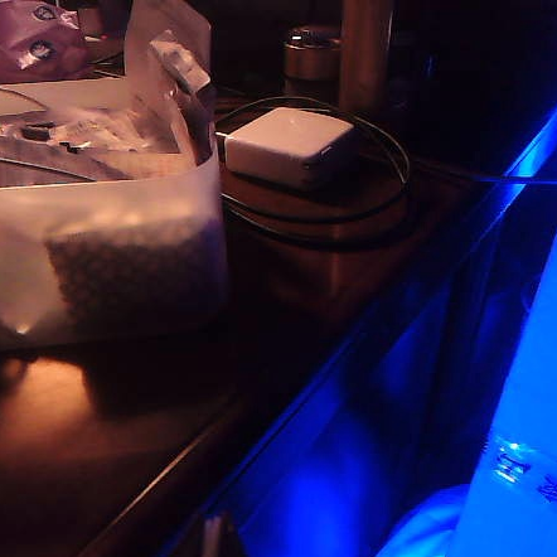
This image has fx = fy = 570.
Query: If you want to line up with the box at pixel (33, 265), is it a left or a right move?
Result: Left
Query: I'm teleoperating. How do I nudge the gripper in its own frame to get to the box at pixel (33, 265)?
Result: 3.9 inches to the left, then 1.5 inches down, then 6.4 inches forward
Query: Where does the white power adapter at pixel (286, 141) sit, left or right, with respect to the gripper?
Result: Right
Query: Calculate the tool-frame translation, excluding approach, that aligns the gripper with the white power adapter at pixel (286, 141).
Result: 0.7 inches to the right, then 1.4 inches down
